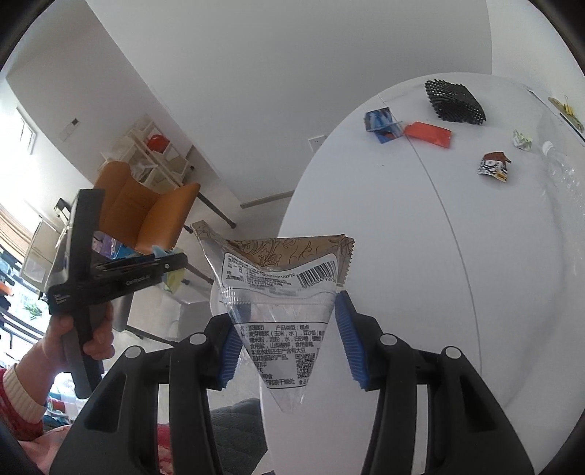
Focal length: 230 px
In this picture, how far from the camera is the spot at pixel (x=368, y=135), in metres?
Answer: 0.362 metres
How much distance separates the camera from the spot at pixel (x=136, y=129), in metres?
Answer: 1.490 metres
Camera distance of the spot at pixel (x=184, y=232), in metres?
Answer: 1.690 metres
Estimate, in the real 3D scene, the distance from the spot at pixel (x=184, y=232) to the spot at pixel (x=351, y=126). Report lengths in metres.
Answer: 1.637 metres
